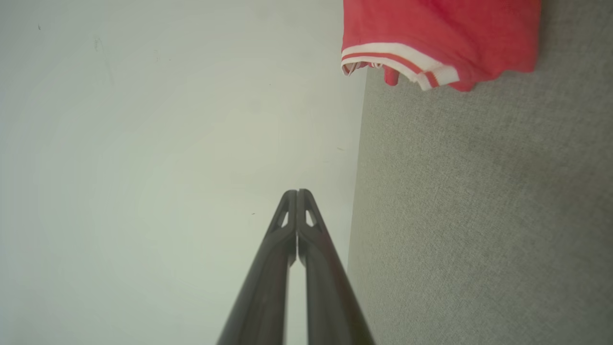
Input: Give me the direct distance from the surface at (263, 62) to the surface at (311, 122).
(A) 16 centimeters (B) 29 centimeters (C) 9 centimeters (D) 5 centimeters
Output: A
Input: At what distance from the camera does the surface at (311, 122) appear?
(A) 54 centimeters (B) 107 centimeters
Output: A
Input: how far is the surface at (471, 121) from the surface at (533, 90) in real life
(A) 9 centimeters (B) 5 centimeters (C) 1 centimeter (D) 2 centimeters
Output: B
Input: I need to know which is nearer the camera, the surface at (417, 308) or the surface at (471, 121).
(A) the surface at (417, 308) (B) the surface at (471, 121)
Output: B
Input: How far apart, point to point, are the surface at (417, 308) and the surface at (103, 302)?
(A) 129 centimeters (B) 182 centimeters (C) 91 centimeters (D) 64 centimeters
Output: C
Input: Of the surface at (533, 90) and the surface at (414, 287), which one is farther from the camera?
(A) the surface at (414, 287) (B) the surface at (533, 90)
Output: A
